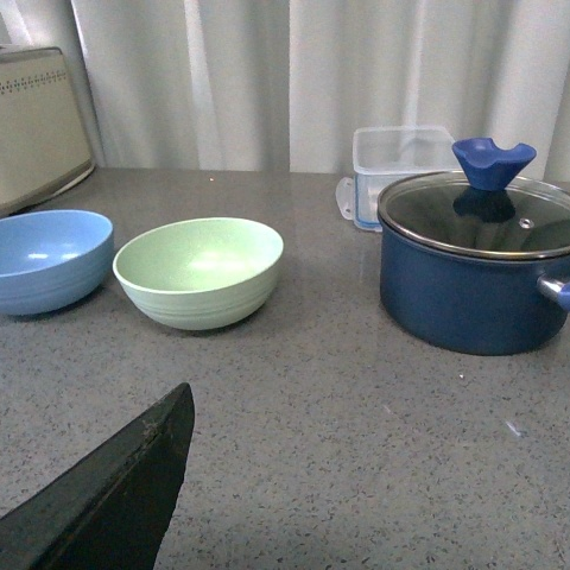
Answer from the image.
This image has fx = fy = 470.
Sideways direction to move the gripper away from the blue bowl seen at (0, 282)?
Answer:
right
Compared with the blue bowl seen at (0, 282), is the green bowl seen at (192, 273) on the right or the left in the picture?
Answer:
right
